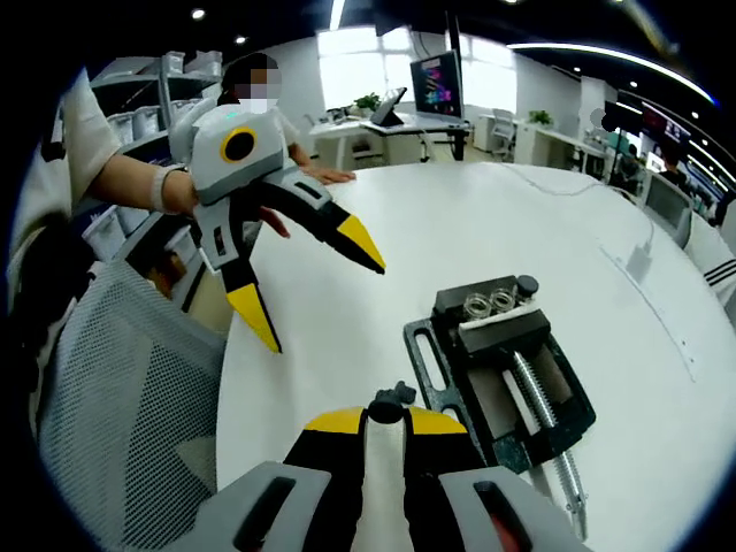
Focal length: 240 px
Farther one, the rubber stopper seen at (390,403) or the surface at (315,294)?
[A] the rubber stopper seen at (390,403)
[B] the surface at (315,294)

[B] the surface at (315,294)

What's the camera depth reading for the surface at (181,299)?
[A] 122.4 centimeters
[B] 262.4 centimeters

[A] 122.4 centimeters

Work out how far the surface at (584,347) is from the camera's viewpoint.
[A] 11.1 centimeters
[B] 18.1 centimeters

[B] 18.1 centimeters

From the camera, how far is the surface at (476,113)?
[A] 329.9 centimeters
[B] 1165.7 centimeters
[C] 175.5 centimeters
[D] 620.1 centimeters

[A] 329.9 centimeters

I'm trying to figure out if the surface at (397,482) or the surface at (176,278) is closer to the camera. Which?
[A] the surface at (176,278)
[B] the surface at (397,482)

[B] the surface at (397,482)

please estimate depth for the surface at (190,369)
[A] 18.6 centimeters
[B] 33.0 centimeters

[A] 18.6 centimeters

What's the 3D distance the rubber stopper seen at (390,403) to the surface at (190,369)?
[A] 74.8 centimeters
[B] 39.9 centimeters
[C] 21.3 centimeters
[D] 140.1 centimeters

[C] 21.3 centimeters

